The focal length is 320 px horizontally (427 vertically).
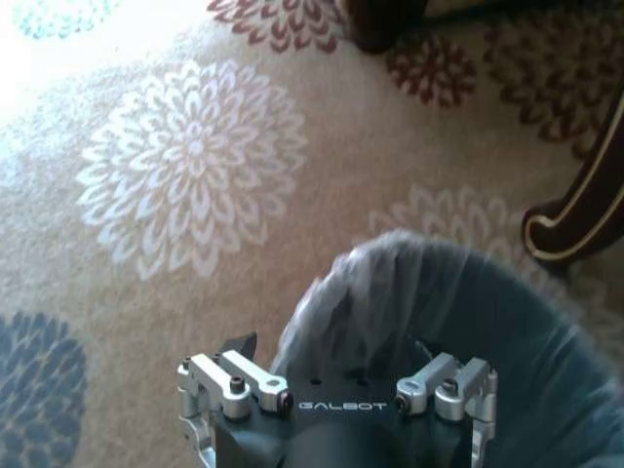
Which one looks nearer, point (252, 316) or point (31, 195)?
point (252, 316)

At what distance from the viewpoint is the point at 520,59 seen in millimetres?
846

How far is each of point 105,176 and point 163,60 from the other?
30.6cm

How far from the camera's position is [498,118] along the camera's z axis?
74.9 centimetres

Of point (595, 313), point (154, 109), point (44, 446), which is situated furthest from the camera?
point (154, 109)

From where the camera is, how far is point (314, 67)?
82.2cm

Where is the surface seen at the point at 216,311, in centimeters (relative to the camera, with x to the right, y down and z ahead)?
(-16.9, 9.6, 53.6)

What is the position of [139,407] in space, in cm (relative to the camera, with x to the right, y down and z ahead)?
(-26.4, 19.2, 46.9)

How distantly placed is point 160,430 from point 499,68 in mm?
969

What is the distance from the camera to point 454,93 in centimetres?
78.5

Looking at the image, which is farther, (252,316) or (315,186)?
(315,186)

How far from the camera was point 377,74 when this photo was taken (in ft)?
2.661

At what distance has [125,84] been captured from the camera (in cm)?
79.0

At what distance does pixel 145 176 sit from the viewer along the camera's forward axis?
0.664 m

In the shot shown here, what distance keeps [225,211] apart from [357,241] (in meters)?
0.262

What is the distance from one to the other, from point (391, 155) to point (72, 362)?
0.650 m

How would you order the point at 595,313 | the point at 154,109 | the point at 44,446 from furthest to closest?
the point at 154,109 > the point at 595,313 > the point at 44,446

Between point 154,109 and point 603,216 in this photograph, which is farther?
point 154,109

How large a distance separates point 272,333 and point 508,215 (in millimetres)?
491

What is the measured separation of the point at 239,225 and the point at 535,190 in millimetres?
611

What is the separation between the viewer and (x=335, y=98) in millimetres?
771

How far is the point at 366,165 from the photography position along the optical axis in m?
0.682

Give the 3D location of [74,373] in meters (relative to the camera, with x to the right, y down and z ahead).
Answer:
(-0.378, 0.162, 0.489)
